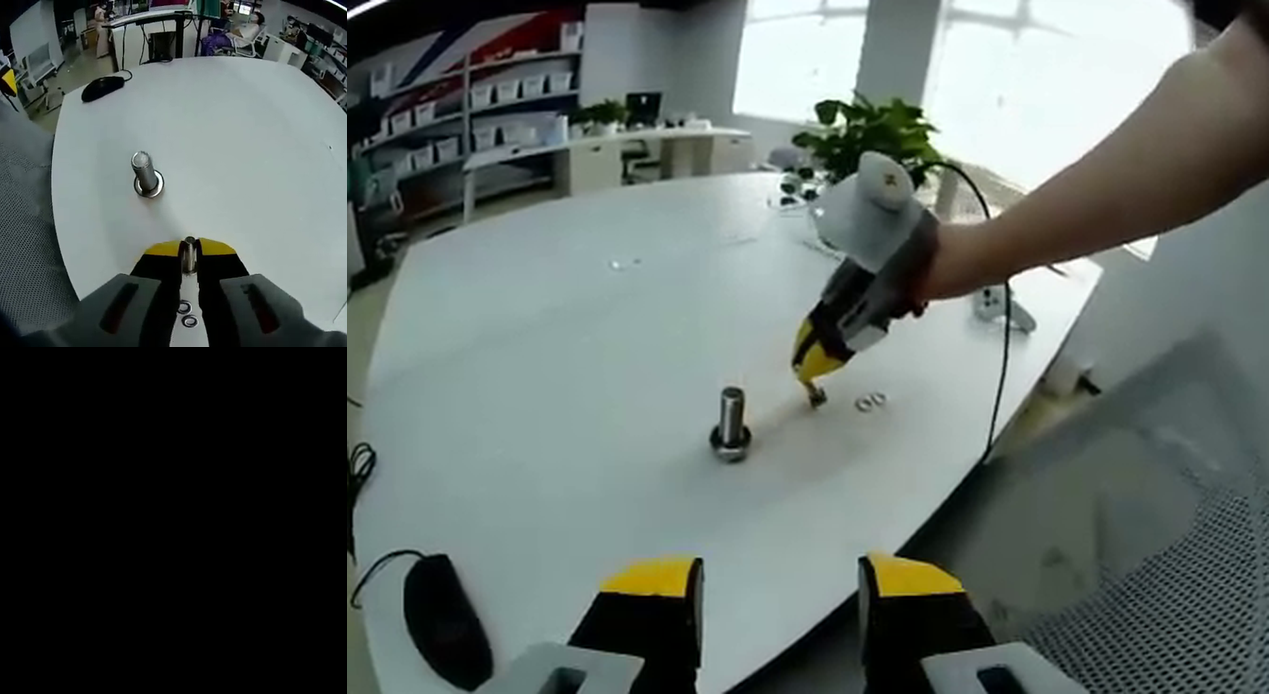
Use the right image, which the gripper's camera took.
Question: From where the camera sits, does the spot at <581, 189> lie nearer than the spot at <775, 45>?
Answer: yes

Question: how far away is the spot at <890, 259> from the camera in this shot
Report lengths in mm. Tell me briefly.
Answer: The estimated depth of the spot at <890, 259> from the camera is 277 mm.

Question: Does the spot at <574, 99> sit beyond the 9600 mm mark from the camera?
Answer: no

Question: Where along the depth axis is the spot at <832, 239>, counting from the camera in mm? Tell me briefly.
Answer: From the lens, the spot at <832, 239> is about 275 mm away.

Question: Please determine how far apart the spot at <775, 45> and the spot at <814, 220> are. Report lengths in mm. Tell me briefly.
Answer: Going straight from the spot at <775, 45> to the spot at <814, 220> covers 4606 mm.

Question: From this vantage point, how far off is the spot at <814, 220> in mm? Tell me briefly.
Answer: Looking through the camera, the spot at <814, 220> is about 285 mm away.

